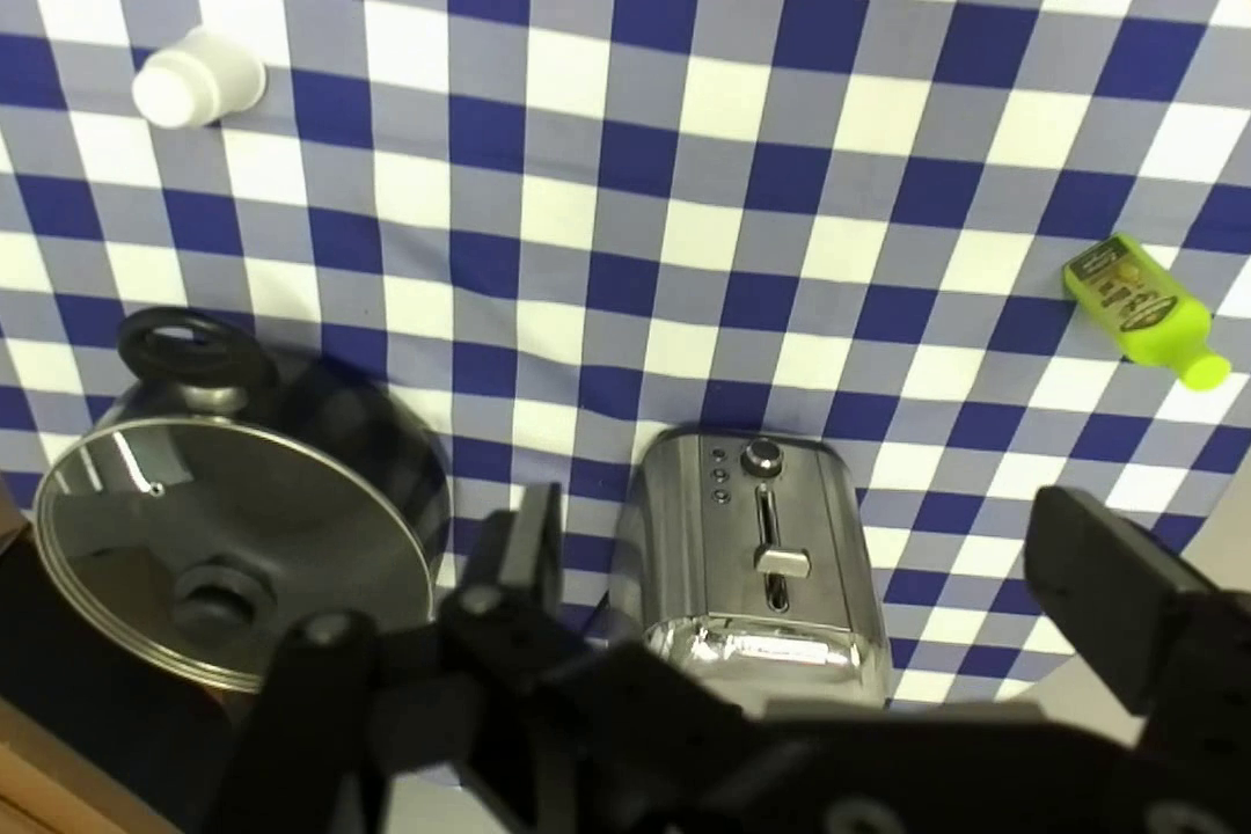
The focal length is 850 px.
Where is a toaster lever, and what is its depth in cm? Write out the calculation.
Pixel: (784, 562)
Edge pixels: (754, 560), (810, 565)
Size in the image = sqrt((810 - 754)^2 + (565 - 560)^2) = 56 px
Physical size ≈ 3.1 cm
Depth = focal length * physical size / size in the image = 850 * 3.1 / 56 = 47.1 cm
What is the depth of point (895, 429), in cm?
58.9
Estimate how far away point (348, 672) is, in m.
0.098
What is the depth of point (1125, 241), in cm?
49.2
